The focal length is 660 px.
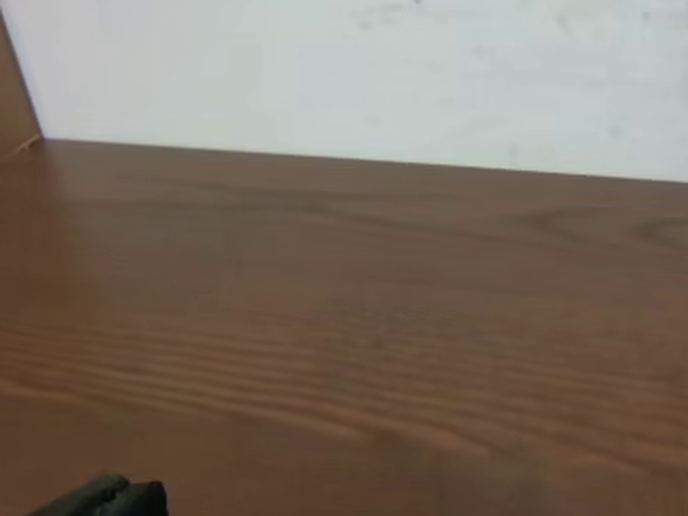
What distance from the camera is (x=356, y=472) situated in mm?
313

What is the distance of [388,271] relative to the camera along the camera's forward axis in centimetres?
47.0

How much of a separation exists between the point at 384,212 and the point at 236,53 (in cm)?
21.8

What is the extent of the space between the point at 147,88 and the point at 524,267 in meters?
0.427

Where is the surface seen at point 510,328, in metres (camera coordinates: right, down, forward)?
(0.103, 0.043, 0.398)

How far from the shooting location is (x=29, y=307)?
471 mm

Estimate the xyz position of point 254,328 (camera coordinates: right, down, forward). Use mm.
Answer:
(-53, 44, 425)

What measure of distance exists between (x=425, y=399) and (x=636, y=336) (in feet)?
0.454

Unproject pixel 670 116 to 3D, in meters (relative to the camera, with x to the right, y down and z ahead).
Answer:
(0.280, -0.123, 0.533)

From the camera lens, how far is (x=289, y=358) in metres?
0.394

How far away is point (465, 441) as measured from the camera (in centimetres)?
32.1

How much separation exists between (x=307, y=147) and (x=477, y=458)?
0.419 m

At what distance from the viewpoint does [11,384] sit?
0.401 metres

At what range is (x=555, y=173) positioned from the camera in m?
0.590

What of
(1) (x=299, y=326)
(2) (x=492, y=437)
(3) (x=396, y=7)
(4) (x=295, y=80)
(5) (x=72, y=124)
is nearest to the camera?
(2) (x=492, y=437)

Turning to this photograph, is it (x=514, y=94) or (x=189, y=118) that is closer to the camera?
(x=514, y=94)

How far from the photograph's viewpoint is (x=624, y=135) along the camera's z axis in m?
0.554

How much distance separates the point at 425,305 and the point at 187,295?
160 millimetres

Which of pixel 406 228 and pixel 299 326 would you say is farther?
pixel 406 228

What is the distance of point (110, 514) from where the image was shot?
0.085 m

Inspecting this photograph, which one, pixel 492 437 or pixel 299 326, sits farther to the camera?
pixel 299 326

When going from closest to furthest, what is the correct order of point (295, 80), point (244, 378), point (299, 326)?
point (244, 378), point (299, 326), point (295, 80)

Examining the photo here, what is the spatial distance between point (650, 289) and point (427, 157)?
0.270 metres
